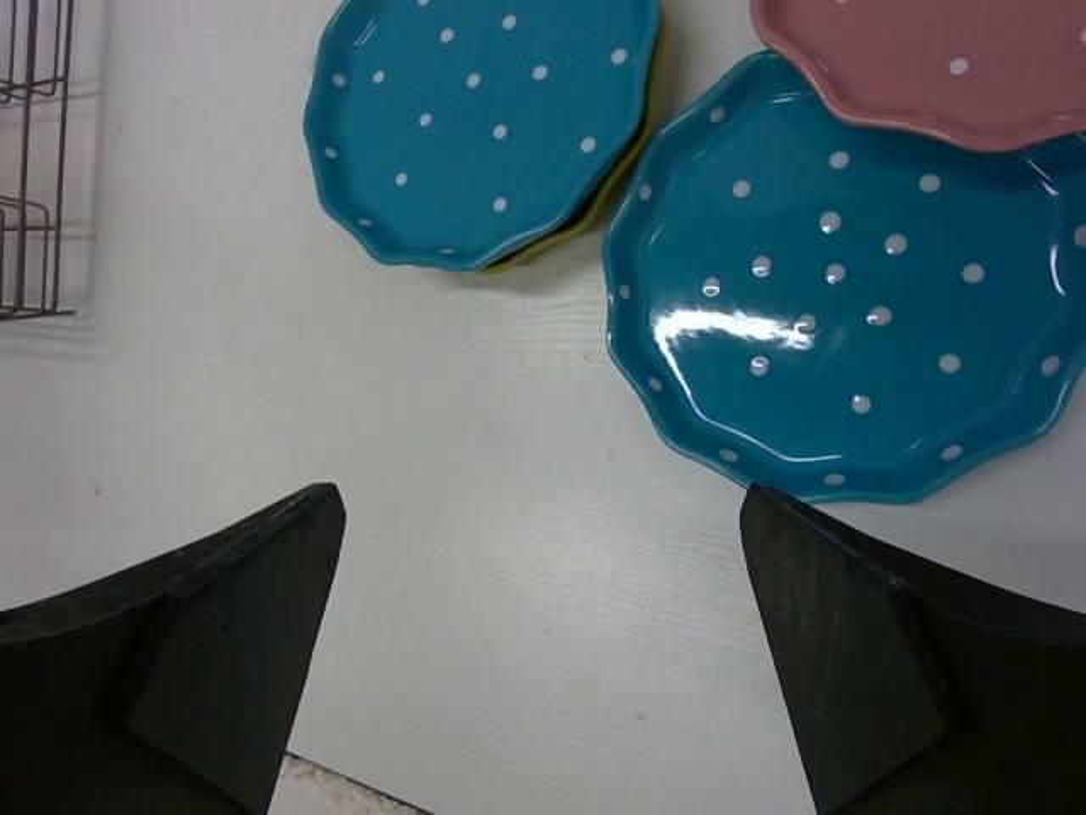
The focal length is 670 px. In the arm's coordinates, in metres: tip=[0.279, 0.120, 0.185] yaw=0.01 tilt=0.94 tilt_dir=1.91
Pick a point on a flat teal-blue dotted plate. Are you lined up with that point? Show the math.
Flat teal-blue dotted plate: pixel (849, 289)
Spot straight below the gripper: (693, 455)
Error right in the image: about 0.064 m
Error up in the image: about 0.070 m
Image right, in the arm's axes = (cos(yaw), sin(yaw)) = (cos(0.01), sin(0.01)) = (1.000, 0.010)
Image up, in the arm's axes = (-sin(yaw), cos(yaw)) = (-0.010, 1.000)
Move = error right * image right + error up * image up = 0.064 * (1.000, 0.010) + 0.070 * (-0.010, 1.000) = (0.063, 0.071) m
Goal = tip + move = (0.279, 0.120) + (0.063, 0.071) = (0.342, 0.191) m
Distance to move = sqrt(0.063^2 + 0.071^2) = 0.095 m
Lined up (within 0.02 m)? 0.095 >= 0.02, so no
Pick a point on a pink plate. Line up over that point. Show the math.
Pink plate: pixel (951, 58)
Spot straight below the gripper: (693, 455)
Error right in the image: about 0.099 m
Error up in the image: about 0.147 m
Image right, in the arm's axes = (cos(yaw), sin(yaw)) = (cos(0.01), sin(0.01)) = (1.000, 0.010)
Image up, in the arm's axes = (-sin(yaw), cos(yaw)) = (-0.010, 1.000)
Move = error right * image right + error up * image up = 0.099 * (1.000, 0.010) + 0.147 * (-0.010, 1.000) = (0.098, 0.148) m
Goal = tip + move = (0.279, 0.120) + (0.098, 0.148) = (0.377, 0.268) m
Distance to move = sqrt(0.098^2 + 0.148^2) = 0.178 m
Already lined up (within 0.02 m)? 0.178 >= 0.02, so no
